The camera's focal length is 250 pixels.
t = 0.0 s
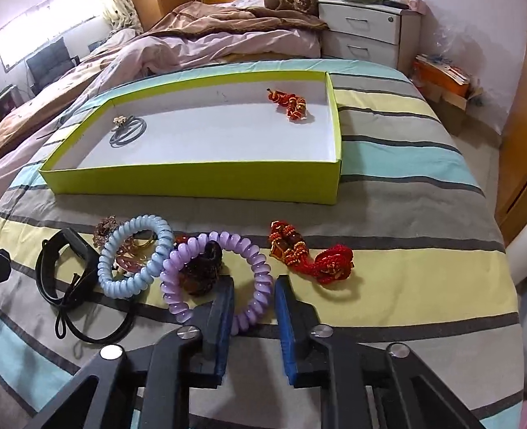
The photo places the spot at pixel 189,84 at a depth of twenty-five centimetres.
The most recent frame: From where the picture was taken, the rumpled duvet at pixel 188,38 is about seventy-six centimetres away.
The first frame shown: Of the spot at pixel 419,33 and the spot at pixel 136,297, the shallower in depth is the spot at pixel 136,297.
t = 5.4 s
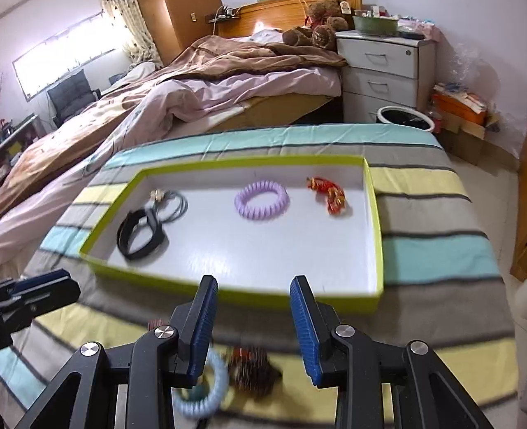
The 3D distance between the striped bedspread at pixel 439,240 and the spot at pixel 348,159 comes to twelve centimetres.
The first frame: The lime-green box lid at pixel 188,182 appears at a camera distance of sixteen centimetres.
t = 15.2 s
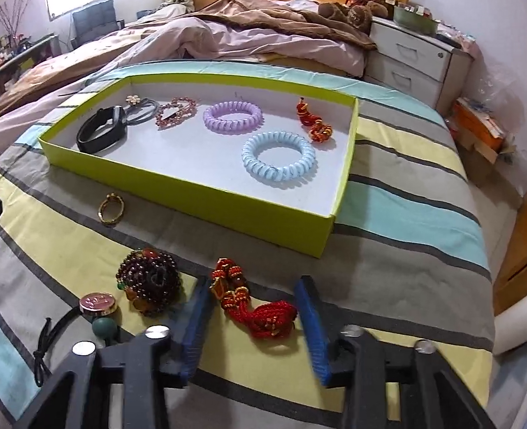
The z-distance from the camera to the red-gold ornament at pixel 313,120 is twenty-one centimetres.
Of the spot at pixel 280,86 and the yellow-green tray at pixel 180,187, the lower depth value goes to the yellow-green tray at pixel 180,187.
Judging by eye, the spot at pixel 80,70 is fifty-nine centimetres from the camera.
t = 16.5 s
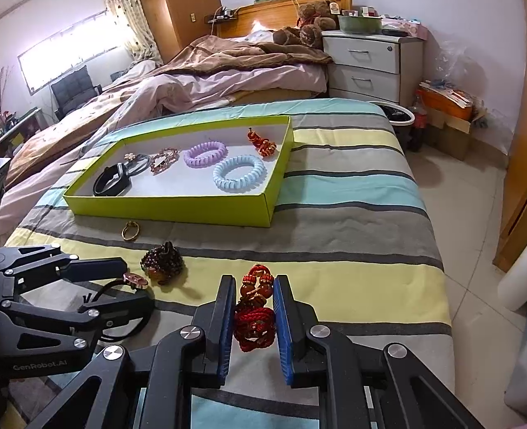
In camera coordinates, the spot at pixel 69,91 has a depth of one hundred eighty-three centimetres.
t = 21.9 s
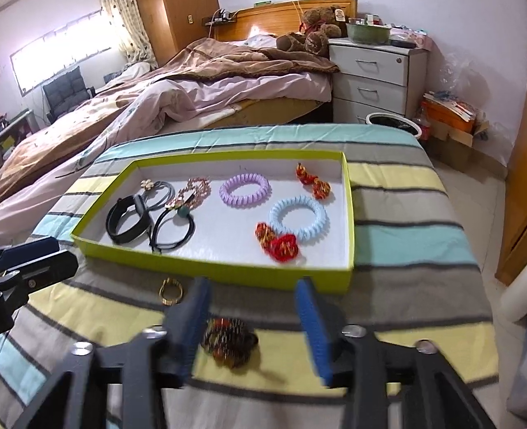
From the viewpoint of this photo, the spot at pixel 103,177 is thirty-eight centimetres away.
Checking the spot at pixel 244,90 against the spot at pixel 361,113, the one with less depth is the spot at pixel 244,90.
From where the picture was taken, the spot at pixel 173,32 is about one hundred seventy-five centimetres away.
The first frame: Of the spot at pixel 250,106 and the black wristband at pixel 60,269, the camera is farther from the spot at pixel 250,106.
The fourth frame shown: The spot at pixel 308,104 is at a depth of thirty-seven centimetres.
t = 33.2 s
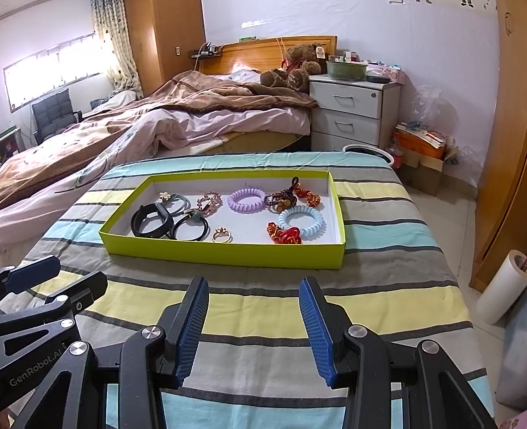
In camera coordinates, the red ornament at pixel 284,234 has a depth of twenty-seven centimetres.
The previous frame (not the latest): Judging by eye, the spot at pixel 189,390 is thirteen centimetres from the camera.
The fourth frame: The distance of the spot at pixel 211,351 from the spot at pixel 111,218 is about twenty-five centimetres.
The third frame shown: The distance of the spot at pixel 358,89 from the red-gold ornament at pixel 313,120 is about thirteen centimetres.
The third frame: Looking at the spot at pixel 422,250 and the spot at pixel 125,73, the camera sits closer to the spot at pixel 422,250.
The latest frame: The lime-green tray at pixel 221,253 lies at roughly twenty-four centimetres from the camera.
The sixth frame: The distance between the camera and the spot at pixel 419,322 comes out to eighteen centimetres.
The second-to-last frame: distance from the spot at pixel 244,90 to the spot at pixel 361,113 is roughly fifty-nine centimetres
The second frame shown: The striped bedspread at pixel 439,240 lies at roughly eighteen centimetres from the camera.
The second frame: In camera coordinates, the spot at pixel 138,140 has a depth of sixty-four centimetres.
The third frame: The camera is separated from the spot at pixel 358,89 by twenty-eight centimetres.
